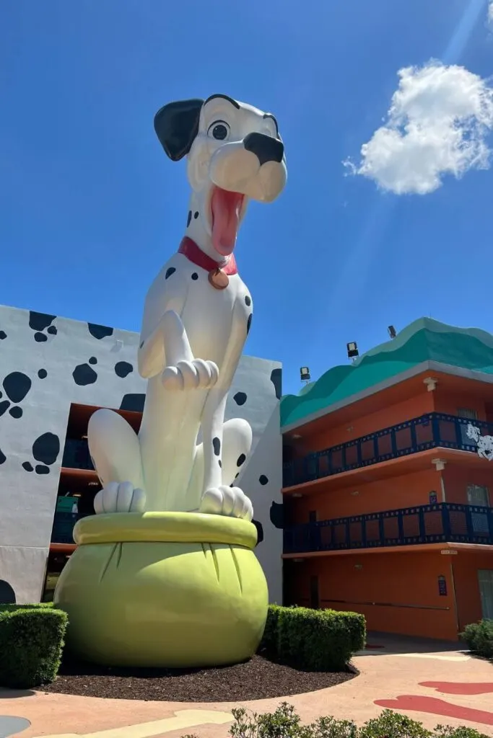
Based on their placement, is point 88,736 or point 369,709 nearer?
point 88,736

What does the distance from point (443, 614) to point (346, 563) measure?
442 centimetres

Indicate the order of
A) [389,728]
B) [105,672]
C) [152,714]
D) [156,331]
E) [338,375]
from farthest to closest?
[338,375], [156,331], [105,672], [152,714], [389,728]

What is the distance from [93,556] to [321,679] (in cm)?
304

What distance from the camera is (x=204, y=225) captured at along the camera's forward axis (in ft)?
26.2

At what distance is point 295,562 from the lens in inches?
813

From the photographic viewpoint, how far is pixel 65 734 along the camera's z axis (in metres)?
4.07

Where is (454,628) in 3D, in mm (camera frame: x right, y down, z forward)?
(4853, 6075, 13344)

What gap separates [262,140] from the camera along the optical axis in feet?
23.4

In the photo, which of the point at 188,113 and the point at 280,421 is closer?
the point at 188,113

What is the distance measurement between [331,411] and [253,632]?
37.2ft

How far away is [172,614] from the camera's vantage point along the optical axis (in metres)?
6.32

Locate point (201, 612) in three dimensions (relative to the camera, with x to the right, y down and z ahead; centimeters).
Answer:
(-50, 275, 644)

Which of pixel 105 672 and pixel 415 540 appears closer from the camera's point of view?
pixel 105 672

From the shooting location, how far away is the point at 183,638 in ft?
20.9

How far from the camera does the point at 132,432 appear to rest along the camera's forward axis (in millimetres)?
7902

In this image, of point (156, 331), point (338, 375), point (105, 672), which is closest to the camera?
point (105, 672)

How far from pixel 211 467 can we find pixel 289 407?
556 inches

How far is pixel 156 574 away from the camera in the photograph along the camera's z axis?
6.43 m

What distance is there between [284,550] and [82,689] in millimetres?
14117

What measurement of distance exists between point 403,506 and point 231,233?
10.8 metres

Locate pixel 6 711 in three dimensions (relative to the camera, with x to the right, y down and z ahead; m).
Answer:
(-1.98, 2.83, 4.71)

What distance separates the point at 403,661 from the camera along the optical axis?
9195 millimetres
